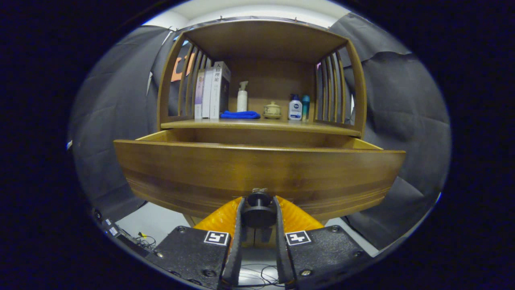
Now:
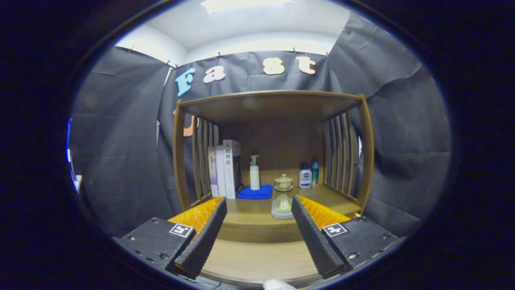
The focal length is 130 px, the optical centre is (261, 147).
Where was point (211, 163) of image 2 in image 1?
[198, 83]
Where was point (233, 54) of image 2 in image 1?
[235, 17]
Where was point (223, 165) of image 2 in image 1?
[210, 83]
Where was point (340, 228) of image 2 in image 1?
on the gripper
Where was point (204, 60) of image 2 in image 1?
[205, 22]
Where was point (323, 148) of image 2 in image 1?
[314, 85]
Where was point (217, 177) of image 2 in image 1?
[202, 95]
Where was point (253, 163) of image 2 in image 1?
[242, 89]
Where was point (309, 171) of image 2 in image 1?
[299, 103]
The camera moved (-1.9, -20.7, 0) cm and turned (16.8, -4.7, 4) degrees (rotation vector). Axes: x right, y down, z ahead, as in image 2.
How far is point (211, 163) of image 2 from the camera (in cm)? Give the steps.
Same point in image 1: (198, 83)
Lens distortion: too large to triangulate
Depth by eye ~ 47.8 cm
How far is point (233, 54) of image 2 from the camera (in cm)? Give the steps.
Same point in image 1: (235, 17)
Lens distortion: too large to triangulate
Depth by eye ~ 96.6 cm
